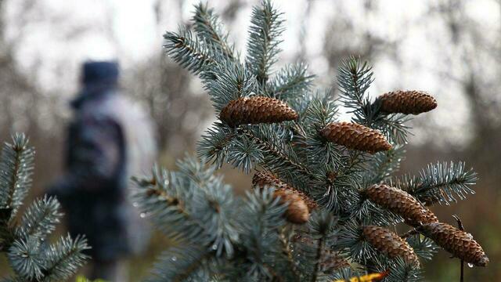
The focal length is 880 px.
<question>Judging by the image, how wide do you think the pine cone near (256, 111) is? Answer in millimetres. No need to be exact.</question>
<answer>31</answer>
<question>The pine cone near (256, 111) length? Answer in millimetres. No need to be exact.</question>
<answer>85</answer>
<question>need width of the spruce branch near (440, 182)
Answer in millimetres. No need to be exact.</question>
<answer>52</answer>
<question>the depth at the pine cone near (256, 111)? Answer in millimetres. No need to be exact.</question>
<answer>1018</answer>
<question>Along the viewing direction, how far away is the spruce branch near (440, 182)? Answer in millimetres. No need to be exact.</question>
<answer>1127</answer>
